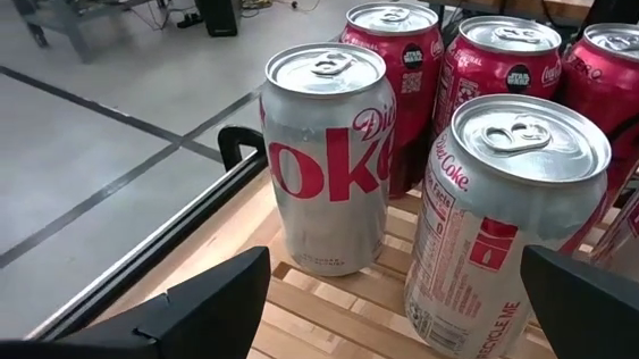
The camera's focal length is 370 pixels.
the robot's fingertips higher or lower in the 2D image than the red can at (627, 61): Lower.
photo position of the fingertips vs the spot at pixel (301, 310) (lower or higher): Higher.
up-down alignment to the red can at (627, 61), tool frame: 2.3 in up.
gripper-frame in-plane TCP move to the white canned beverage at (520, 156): 1.7 in to the right, then 1.0 in up.
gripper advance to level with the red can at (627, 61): 3.8 in.
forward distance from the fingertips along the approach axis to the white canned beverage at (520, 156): 1.0 in.
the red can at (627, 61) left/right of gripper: Right.
